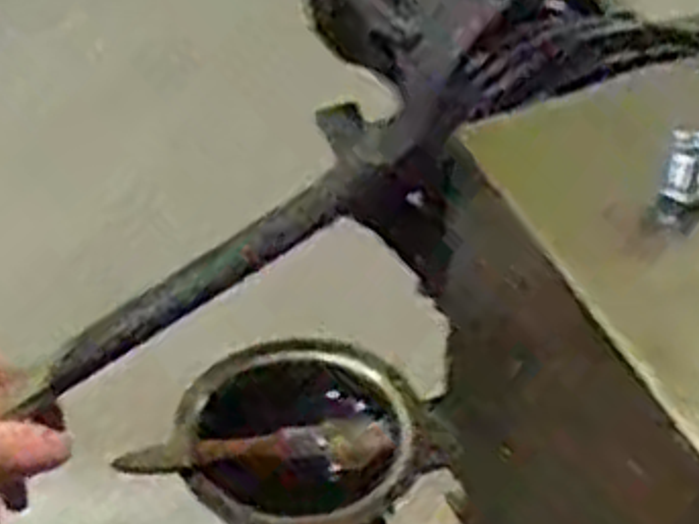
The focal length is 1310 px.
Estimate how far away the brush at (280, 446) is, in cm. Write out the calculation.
Edge pixels: (111, 464), (395, 441)
Real span across the view ≈ 15.8 cm
Span in pixels = √((395 - 111)² + (464 - 441)²) = 285 px
Distance = focal length · real span / span in pixels = 1310 · 15.8 / 285 = 72.6 cm
